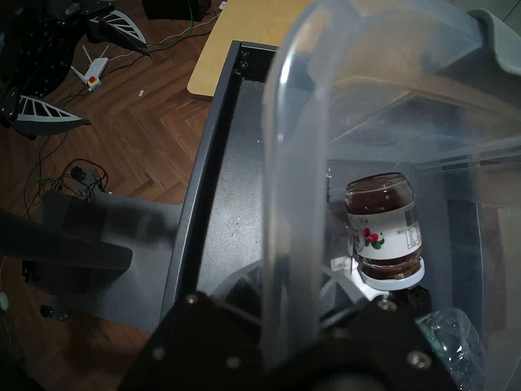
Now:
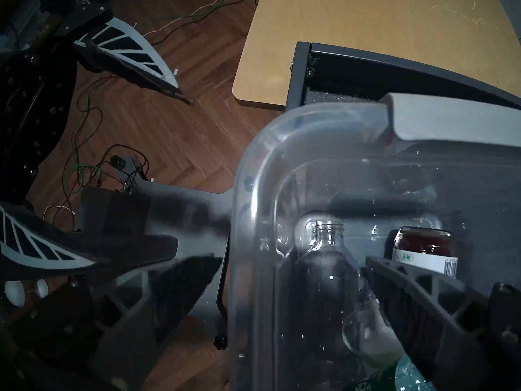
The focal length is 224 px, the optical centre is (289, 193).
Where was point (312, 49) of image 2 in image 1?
[242, 45]
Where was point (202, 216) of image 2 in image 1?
[156, 227]
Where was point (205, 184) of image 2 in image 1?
[163, 198]
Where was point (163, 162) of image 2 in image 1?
[122, 176]
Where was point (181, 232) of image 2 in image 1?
[135, 243]
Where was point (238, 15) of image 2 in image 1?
[203, 46]
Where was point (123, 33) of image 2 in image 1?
[121, 17]
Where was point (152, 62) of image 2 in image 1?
[135, 31]
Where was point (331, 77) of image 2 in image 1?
[258, 68]
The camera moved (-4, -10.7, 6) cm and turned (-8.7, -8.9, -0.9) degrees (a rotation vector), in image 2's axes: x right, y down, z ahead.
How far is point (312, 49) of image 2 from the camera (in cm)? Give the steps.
Match in image 1: (242, 45)
Lens distortion: too large to triangulate
Depth by eye ≈ 20.4 cm
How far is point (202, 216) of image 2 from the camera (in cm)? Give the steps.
Match in image 1: (156, 227)
Lens distortion: too large to triangulate
Depth by eye ≈ 95.1 cm
